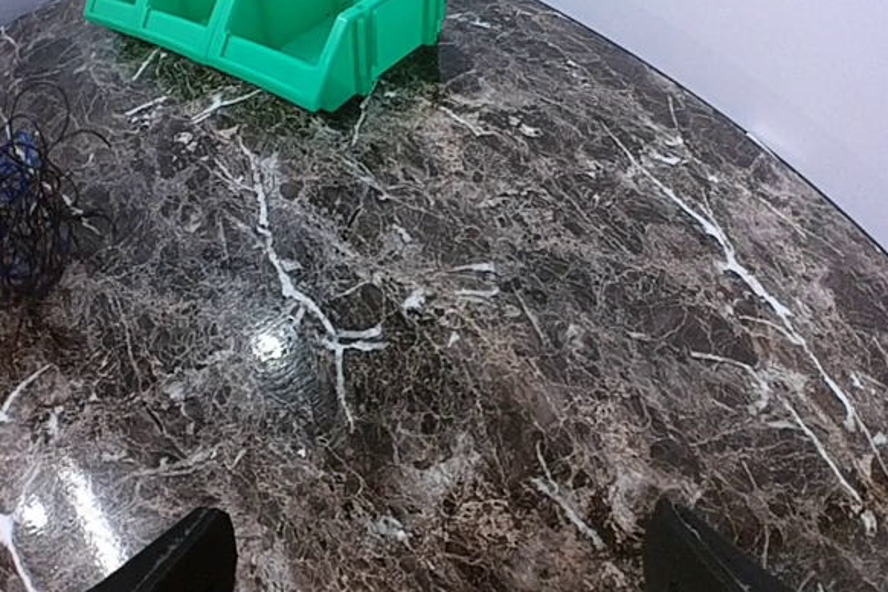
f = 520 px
Which way to the green three-compartment bin at x=304, y=9 from the tool tip, left or right? Left.
How much approach distance remains between the fingertips and the green three-compartment bin at x=304, y=9? 0.410 meters.
